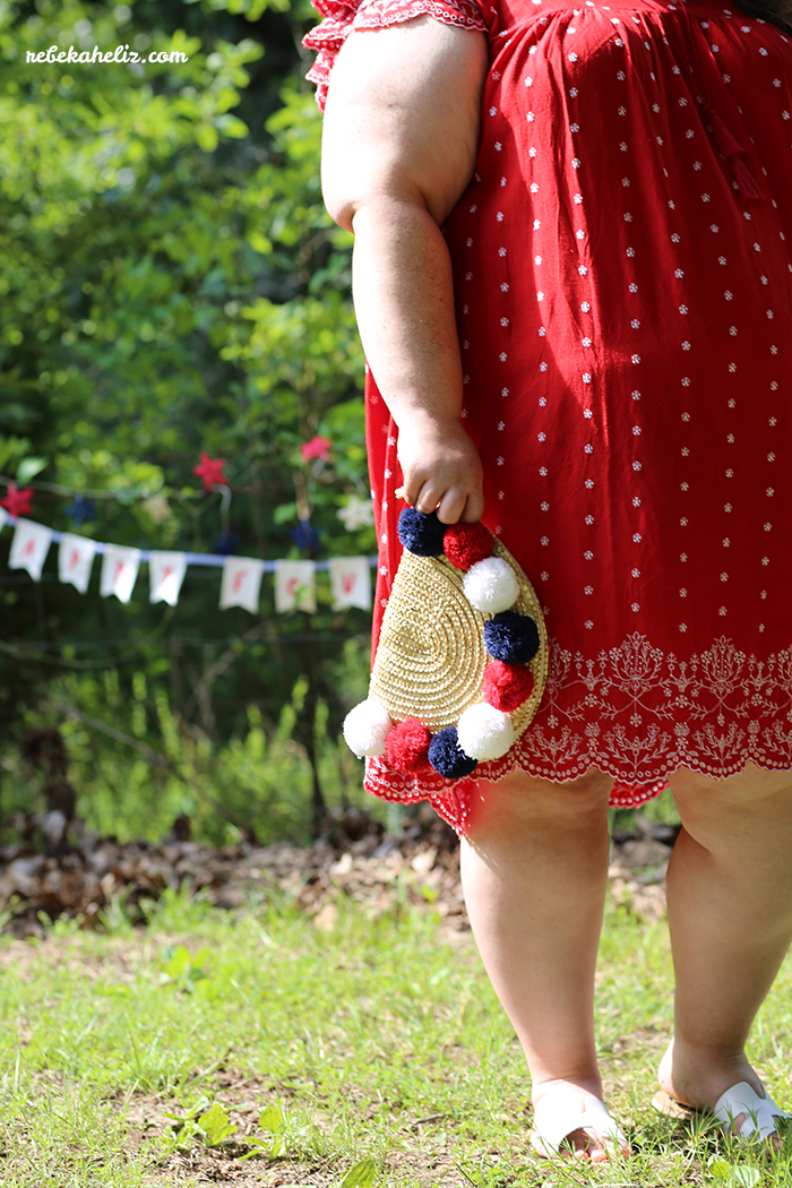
<question>How distant is the white sandal at (568, 1124) from pixel (528, 509) (m)?</question>
<answer>~0.79 m</answer>
<question>Estimate depth: the white sandal at (568, 1124). [m]</question>
<answer>~2.00 m</answer>
<question>Please report the distance between the lens and pixel (688, 921). [m]</question>
<answer>~2.05 m</answer>
<question>How much distance separates the camera from pixel (777, 479) (m)?</question>
<answer>~1.91 m</answer>
<question>Along the viewing direction, how far away is pixel (731, 891) (m)?</question>
<answer>~2.00 m</answer>
<question>Distance of pixel (777, 479) relative to pixel (688, 921) (m)?</question>
<answer>~0.59 m</answer>
